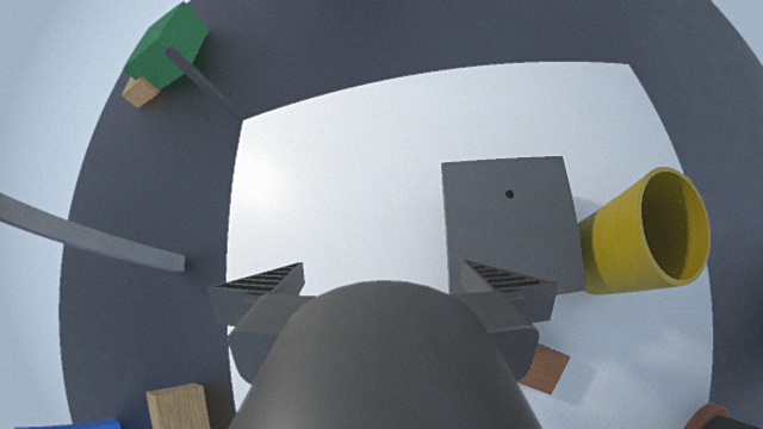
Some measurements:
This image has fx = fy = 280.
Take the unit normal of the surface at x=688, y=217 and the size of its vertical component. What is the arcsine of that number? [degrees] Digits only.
0
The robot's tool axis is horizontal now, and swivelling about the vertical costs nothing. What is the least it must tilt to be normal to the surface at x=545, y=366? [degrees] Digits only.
90
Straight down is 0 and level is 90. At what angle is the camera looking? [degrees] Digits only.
21
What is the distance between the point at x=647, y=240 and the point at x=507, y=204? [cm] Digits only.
13
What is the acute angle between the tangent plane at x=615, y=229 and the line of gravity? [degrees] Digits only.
0
